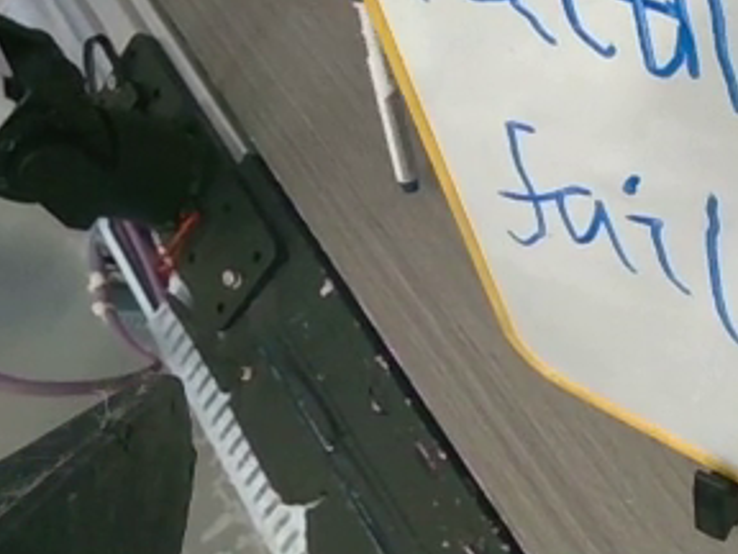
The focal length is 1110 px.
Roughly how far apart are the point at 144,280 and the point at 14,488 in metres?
0.599

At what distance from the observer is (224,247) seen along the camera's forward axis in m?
0.639

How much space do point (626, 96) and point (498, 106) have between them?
0.192 ft

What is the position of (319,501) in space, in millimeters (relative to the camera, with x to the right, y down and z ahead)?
(-24, 116, 580)

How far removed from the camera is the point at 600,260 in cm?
35.9

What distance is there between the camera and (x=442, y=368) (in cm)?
53.3

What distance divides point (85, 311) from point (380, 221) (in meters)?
0.260

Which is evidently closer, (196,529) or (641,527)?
(641,527)

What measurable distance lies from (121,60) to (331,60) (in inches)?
7.16

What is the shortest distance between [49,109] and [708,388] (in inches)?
13.71

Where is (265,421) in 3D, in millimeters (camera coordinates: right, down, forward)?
(-55, 79, 613)

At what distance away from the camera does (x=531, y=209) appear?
36.9cm

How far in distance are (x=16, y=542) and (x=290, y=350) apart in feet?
1.659

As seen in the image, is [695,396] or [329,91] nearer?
[695,396]

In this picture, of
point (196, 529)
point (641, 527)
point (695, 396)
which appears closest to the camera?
point (695, 396)

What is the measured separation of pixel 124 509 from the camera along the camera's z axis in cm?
12.6

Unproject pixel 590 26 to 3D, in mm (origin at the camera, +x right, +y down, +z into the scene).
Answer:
(57, -64, 278)

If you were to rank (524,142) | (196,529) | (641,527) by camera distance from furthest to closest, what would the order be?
(196,529) → (641,527) → (524,142)

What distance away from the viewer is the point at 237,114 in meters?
0.653

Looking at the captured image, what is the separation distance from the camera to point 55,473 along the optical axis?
4.41 inches

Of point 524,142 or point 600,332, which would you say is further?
point 600,332

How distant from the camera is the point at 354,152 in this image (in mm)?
584

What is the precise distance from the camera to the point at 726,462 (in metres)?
0.401
